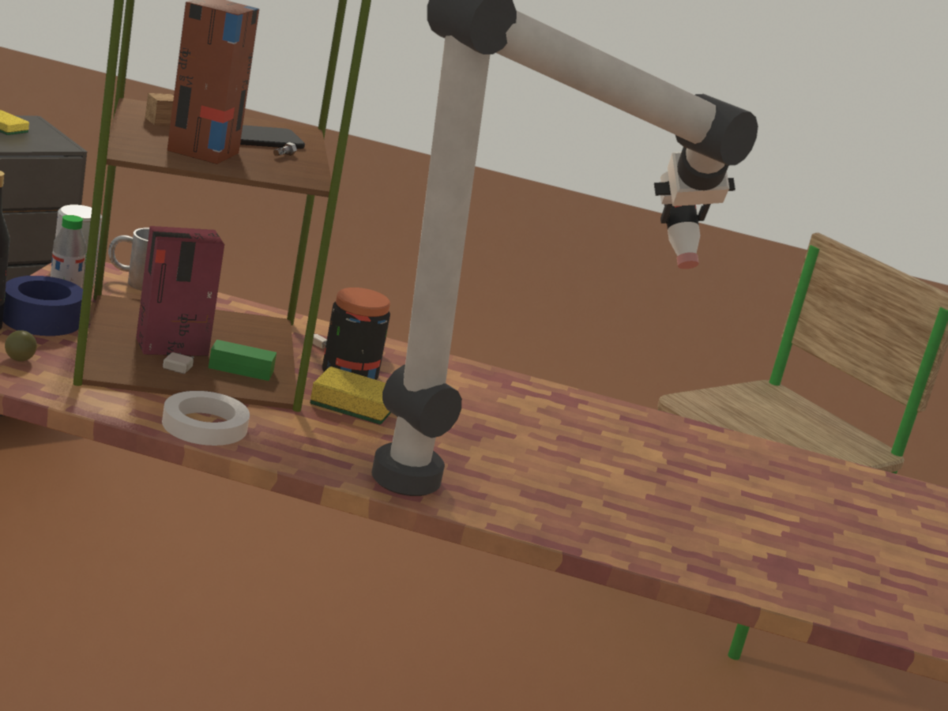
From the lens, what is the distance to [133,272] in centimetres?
240.1

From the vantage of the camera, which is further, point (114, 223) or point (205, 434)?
point (114, 223)

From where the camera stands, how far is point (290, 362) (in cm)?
224.0

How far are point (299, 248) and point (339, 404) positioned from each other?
33.3 centimetres

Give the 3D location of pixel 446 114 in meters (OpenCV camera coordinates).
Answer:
(-0.032, -0.281, 1.749)

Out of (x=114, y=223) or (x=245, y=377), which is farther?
(x=114, y=223)

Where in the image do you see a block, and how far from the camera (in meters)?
(242,359), 2.154 meters

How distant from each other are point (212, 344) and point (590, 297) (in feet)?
10.861

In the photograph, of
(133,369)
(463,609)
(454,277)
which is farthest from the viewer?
(463,609)

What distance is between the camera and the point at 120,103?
2184 mm

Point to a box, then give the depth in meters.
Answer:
(179,291), 2.140 meters

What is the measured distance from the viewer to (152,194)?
552.8 centimetres

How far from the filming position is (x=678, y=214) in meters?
2.135

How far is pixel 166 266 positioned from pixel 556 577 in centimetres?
168.3

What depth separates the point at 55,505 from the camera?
11.098ft

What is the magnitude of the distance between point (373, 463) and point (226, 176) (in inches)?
16.62

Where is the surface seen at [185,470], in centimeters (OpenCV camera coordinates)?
(-70.4, 28.0, 365.4)

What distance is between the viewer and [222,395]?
205.2cm

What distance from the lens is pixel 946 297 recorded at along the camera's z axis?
3.295m
